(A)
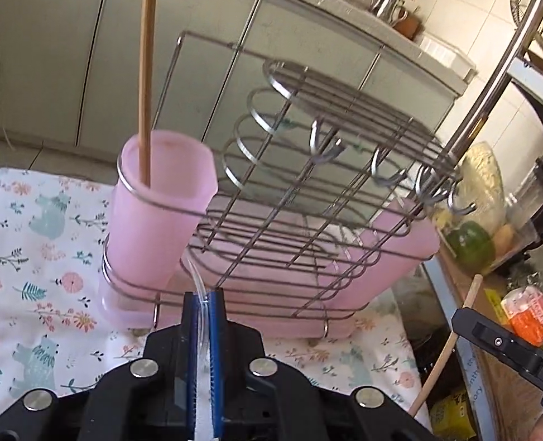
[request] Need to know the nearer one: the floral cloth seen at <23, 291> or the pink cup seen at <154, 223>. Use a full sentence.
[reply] When the floral cloth seen at <23, 291> and the pink cup seen at <154, 223> are compared by distance to the camera, the closer is the pink cup.
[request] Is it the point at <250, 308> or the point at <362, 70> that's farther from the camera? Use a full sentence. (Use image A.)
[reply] Measured from the camera, the farther of the point at <250, 308> and the point at <362, 70> is the point at <362, 70>.
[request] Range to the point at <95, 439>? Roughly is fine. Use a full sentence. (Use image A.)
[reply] Looking through the camera, the point at <95, 439> is about 2 in away.
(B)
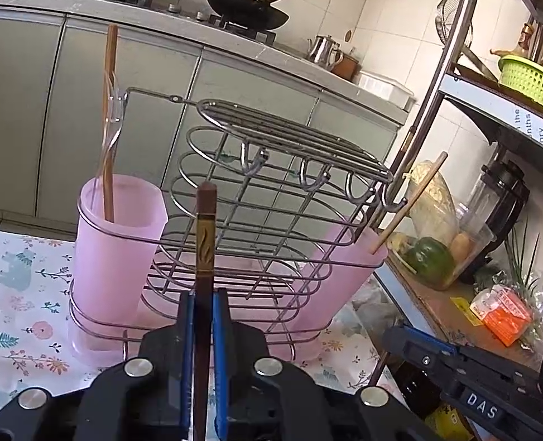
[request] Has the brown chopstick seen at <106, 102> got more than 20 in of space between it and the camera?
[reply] no
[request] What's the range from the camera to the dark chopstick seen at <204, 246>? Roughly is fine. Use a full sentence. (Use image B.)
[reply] The dark chopstick seen at <204, 246> sits 4 in from the camera.
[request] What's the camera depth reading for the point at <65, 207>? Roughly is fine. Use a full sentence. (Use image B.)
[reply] In camera coordinates, the point at <65, 207> has a depth of 38 in.
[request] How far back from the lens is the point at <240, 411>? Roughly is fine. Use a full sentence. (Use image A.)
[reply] Relative to the camera, the point at <240, 411> sits at a depth of 3 in.
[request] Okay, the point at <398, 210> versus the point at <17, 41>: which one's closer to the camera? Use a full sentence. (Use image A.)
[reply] Between the point at <398, 210> and the point at <17, 41>, the one closer to the camera is the point at <398, 210>.
